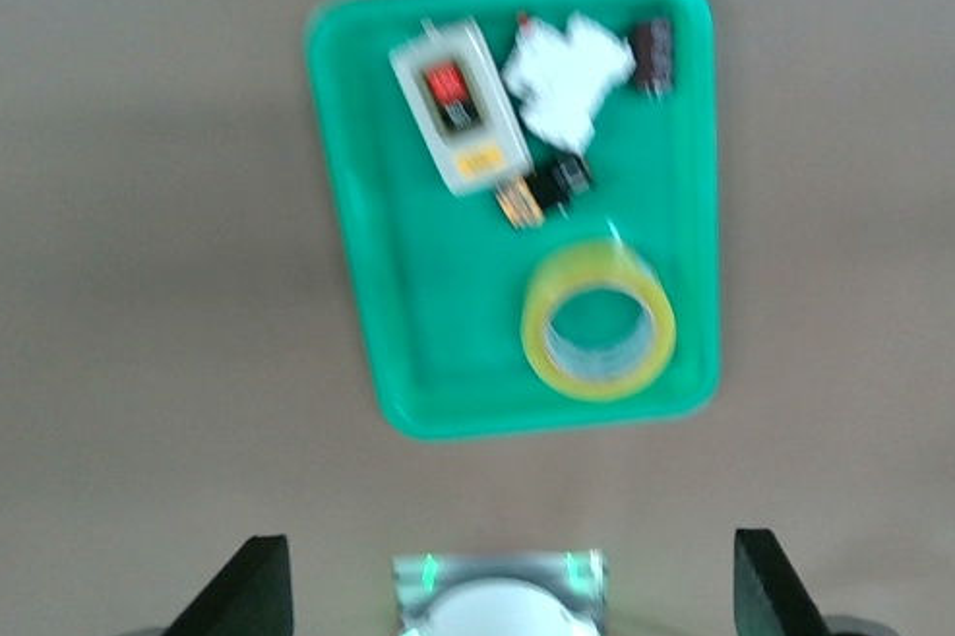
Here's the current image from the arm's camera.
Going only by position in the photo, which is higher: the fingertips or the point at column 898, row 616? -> The fingertips are higher in the photo.
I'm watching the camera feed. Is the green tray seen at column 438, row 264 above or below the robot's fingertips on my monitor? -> The green tray seen at column 438, row 264 appears above the robot's fingertips in the photo.
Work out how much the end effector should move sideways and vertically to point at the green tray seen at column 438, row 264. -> Shift it 0.085 metres to the left and 0.025 metres up.
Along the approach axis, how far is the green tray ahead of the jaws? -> 0.407 metres in the pointing direction.
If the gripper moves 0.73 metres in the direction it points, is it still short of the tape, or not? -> no
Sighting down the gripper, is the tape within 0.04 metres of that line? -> no
